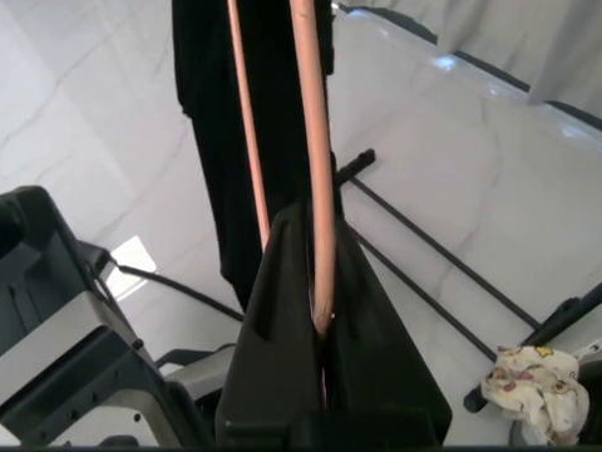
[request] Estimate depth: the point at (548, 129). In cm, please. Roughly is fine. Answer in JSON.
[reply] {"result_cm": 141}
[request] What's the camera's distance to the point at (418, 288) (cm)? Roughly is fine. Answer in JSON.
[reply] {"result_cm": 115}
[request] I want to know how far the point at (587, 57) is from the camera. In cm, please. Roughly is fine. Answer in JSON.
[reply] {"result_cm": 131}
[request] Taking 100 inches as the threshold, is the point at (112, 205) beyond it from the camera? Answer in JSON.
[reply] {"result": false}
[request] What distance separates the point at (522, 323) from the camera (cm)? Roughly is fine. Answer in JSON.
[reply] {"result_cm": 108}
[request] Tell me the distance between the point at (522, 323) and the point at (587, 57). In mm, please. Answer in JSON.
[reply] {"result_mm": 865}
